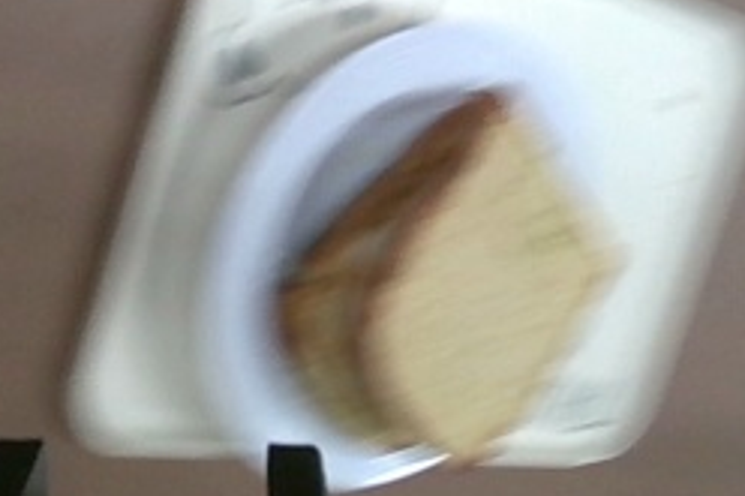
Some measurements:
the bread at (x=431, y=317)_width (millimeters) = 149
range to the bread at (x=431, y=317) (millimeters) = 494
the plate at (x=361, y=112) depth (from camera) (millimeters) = 536
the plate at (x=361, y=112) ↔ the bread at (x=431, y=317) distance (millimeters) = 99
